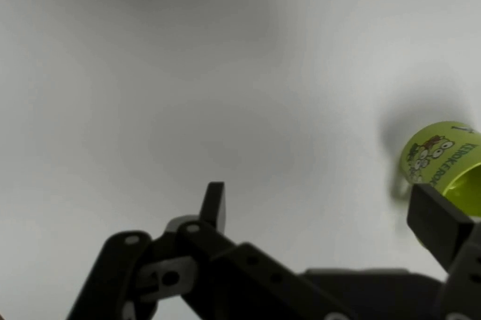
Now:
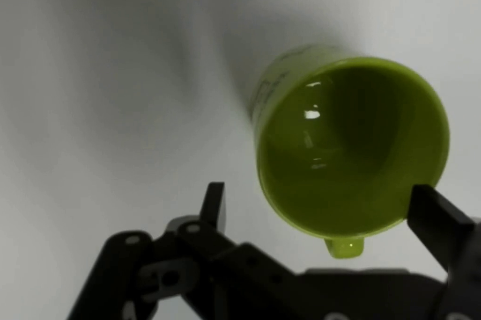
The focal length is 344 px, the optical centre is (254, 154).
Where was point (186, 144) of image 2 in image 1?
[360, 173]
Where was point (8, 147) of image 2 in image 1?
[252, 191]
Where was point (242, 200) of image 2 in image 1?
[398, 203]
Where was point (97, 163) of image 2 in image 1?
[304, 193]
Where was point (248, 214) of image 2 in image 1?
[402, 212]
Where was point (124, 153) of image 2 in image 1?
[321, 184]
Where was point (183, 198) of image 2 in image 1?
[358, 207]
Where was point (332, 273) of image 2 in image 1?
on the gripper
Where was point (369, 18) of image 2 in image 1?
[480, 79]
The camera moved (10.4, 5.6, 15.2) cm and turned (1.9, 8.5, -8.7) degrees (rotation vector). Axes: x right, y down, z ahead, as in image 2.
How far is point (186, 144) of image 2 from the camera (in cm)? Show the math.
Same point in image 1: (360, 173)
Lens distortion: small
Without the rotation = (360, 173) rotated by (-1.9, -8.5, 8.7) degrees = (302, 195)
Disparity in x = 302 - 186 = 116 px
Pixels from centre = 302 - 254 = 48 px
Depth = (focal length × move right - pixels from centre × move ahead) / disparity = (344 × 10.4 - 48 × 15.2) / 116 = (3577.6 - 729.6) / 116 = 2848 / 116 = 24.6 cm
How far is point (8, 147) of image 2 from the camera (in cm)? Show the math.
Same point in image 1: (252, 191)
Lens distortion: small
Without the rotation = (252, 191) rotated by (-1.9, -8.5, 8.7) degrees = (194, 198)
Disparity in x = 194 - 8 = 186 px
Pixels from centre = 194 - 254 = -60 px
Depth = (focal length × move right - pixels from centre × move ahead) / disparity = (344 × 10.4 - (-60) × 15.2) / 186 = (3577.6 - (-912)) / 186 = 4489.6 / 186 = 24.1 cm
